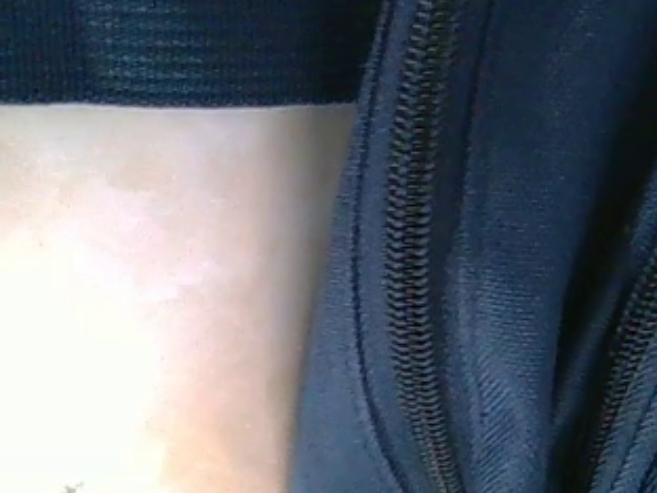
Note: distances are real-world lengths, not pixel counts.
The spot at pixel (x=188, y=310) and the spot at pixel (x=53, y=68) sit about 5.3 centimeters from each other.
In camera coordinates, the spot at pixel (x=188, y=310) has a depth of 16.0 centimeters.
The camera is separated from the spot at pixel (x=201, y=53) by 13.6 centimeters.
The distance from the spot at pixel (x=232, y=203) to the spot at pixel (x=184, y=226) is 1.0 centimeters.
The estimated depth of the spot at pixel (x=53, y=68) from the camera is 12.7 centimeters.
